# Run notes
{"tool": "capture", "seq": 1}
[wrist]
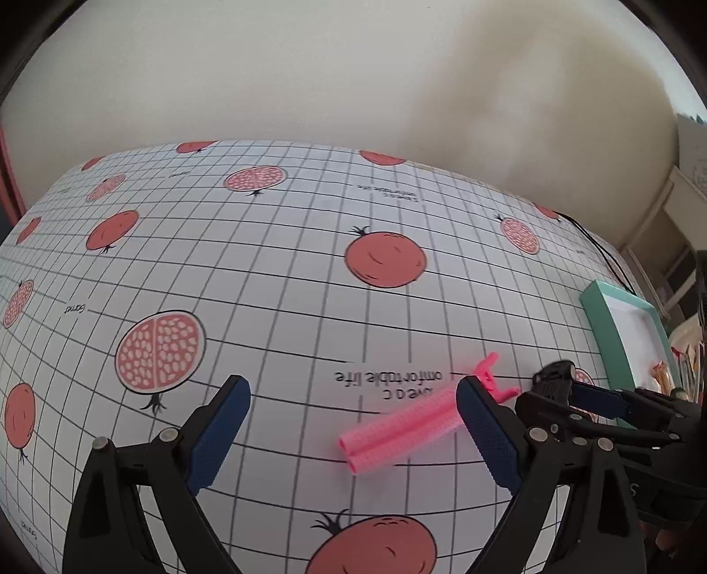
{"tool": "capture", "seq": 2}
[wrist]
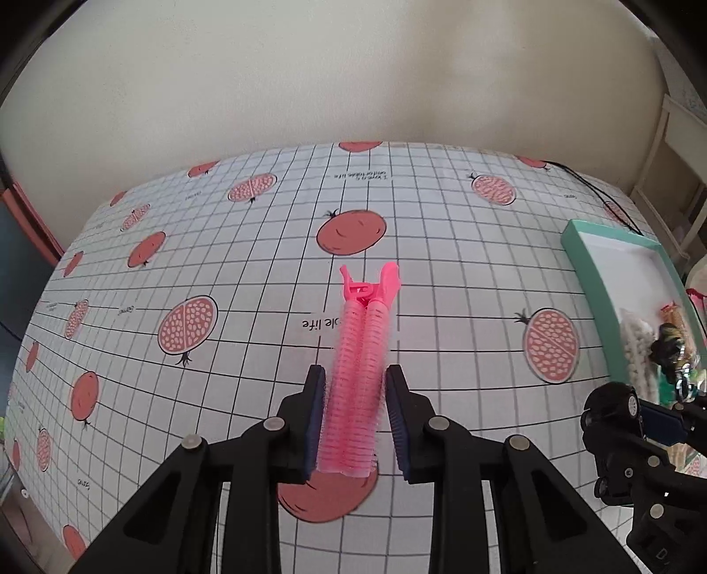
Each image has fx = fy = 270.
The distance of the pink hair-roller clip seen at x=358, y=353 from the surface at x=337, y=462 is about 5 centimeters.
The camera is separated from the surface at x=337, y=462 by 10 centimeters.
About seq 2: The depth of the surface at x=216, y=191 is 34 centimeters.
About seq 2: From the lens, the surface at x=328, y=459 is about 10 centimeters away.
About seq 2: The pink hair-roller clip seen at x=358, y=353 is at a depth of 13 centimeters.
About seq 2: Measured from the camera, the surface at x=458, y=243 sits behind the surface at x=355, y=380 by 12 centimeters.
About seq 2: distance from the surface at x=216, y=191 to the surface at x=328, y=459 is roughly 39 centimeters
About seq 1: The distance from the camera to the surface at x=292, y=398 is 14 centimeters.
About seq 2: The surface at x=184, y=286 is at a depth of 25 centimeters.
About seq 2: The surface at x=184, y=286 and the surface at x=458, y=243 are 28 centimeters apart.
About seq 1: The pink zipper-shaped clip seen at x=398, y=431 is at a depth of 12 centimeters.
